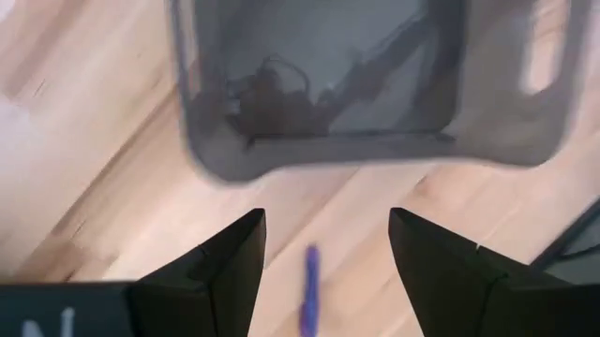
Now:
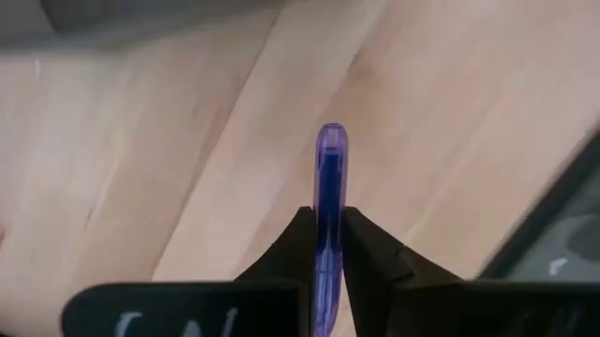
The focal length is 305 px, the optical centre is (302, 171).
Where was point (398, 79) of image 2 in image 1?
[440, 203]
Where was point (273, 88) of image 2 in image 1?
[362, 193]
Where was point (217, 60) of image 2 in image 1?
[331, 167]
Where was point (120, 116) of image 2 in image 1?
[248, 190]
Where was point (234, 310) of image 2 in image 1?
on the gripper
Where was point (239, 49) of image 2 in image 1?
[348, 163]
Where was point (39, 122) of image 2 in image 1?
[184, 182]
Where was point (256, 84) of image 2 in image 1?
[352, 188]
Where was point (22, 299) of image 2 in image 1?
hidden
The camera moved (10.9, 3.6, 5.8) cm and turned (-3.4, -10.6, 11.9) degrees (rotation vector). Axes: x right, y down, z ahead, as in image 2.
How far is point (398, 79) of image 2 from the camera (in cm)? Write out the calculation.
In image 1: (440, 203)
Lens distortion: small
Corrected for the turn = (440, 203) rotated by (3.4, 10.6, -11.9) degrees = (517, 149)
Parallax in x = 517 − 398 = 119 px
Pixels from centre = 517 − 302 = 215 px
Depth = (focal length × move right − pixels from centre × move ahead) ÷ parallax = (305 × 10.9 − 215 × 5.8) ÷ 119 = (3324.5 − 1247) ÷ 119 = 2077.5 ÷ 119 = 17.5 cm
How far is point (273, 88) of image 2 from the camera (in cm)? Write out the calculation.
In image 1: (362, 193)
Lens distortion: small
Corrected for the turn = (362, 193) rotated by (3.4, 10.6, -11.9) degrees = (425, 156)
Parallax in x = 425 − 273 = 152 px
Pixels from centre = 425 − 302 = 123 px
Depth = (focal length × move right − pixels from centre × move ahead) ÷ parallax = (305 × 10.9 − 123 × 5.8) ÷ 152 = (3324.5 − 713.4) ÷ 152 = 2611.1 ÷ 152 = 17.2 cm
